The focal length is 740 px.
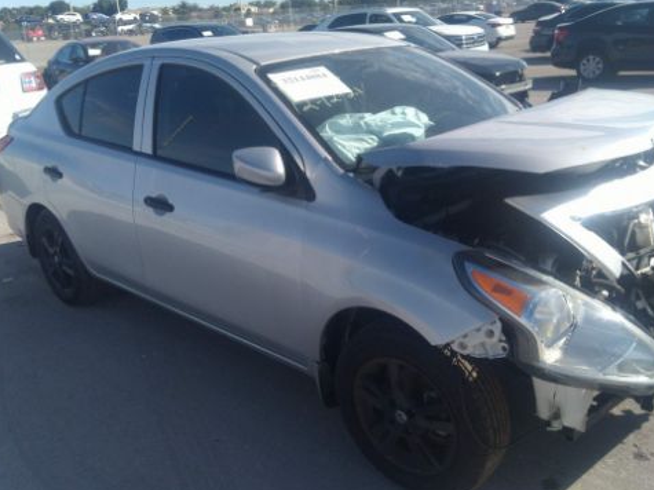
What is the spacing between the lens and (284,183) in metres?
3.22

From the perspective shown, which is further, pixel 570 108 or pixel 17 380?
pixel 17 380

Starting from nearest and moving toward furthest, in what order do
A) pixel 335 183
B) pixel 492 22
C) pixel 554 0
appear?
pixel 335 183 → pixel 492 22 → pixel 554 0

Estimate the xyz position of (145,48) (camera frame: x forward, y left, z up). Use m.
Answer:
(4.26, 1.05, 1.14)

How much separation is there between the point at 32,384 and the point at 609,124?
10.9ft

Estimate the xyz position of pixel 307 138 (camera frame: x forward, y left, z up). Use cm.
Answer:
(326, 9, 47)

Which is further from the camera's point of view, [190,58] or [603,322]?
[190,58]

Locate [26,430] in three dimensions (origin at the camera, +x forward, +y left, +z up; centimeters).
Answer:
(374, 151, -93)

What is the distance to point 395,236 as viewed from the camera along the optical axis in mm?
2878

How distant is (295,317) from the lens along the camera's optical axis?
10.7 feet

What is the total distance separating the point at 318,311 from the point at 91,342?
7.02ft

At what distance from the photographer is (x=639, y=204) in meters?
3.02

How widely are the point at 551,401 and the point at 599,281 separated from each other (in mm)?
533

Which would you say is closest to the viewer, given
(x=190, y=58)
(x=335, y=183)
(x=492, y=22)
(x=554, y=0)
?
(x=335, y=183)

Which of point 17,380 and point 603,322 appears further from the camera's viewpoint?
point 17,380

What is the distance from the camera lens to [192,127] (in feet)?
12.4

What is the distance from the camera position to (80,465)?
11.2ft

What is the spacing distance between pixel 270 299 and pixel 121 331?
1.80 metres

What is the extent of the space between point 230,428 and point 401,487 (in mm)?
957

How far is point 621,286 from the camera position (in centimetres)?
286

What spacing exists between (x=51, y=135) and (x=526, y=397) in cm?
361

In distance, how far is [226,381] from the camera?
4.05 meters

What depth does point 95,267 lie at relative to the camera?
4698 mm
